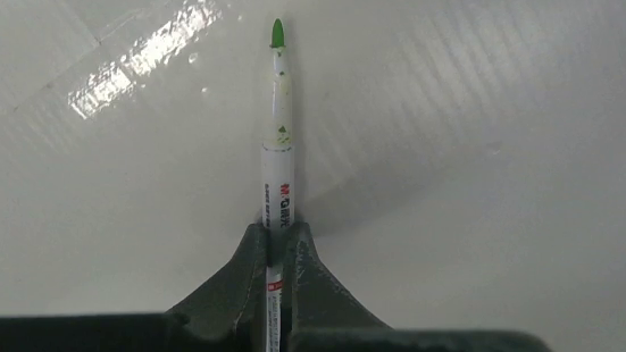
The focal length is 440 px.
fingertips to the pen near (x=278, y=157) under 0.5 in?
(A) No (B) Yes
(A)
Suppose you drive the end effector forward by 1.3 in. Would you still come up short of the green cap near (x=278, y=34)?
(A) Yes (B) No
(B)
